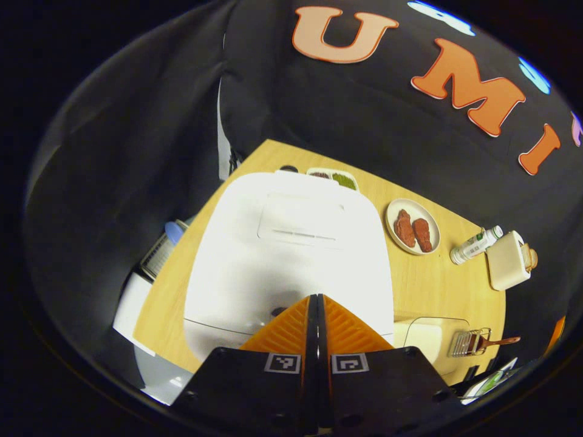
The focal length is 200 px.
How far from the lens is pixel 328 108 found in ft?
1.80

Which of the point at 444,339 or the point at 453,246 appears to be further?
the point at 453,246

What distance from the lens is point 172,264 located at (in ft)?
1.20

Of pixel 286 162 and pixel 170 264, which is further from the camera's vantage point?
pixel 286 162

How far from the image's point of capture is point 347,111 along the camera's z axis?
0.53 metres

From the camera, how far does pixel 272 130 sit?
0.77 metres

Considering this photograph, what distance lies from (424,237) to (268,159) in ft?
1.81

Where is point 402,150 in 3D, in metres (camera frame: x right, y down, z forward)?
(0.361, -0.261, 0.531)

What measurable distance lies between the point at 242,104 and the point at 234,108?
48 millimetres

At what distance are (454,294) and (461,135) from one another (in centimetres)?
54.7

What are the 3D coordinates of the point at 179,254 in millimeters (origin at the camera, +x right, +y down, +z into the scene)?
(-259, 88, 385)

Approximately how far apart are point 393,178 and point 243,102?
28.32 inches

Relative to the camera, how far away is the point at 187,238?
0.41 metres

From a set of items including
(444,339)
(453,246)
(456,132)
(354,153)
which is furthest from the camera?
(354,153)

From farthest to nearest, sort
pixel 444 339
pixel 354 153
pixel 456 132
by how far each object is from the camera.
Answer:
pixel 354 153
pixel 456 132
pixel 444 339

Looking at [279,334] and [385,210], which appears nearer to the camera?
[279,334]

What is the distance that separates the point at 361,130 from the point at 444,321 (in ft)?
2.33

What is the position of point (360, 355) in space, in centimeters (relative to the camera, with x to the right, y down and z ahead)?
(2.9, 7.1, 6.3)

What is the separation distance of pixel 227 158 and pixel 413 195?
39.26 inches

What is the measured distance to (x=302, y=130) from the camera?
683mm

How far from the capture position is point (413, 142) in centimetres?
48.5

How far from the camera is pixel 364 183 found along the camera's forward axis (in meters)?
0.58

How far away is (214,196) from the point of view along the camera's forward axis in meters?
0.50
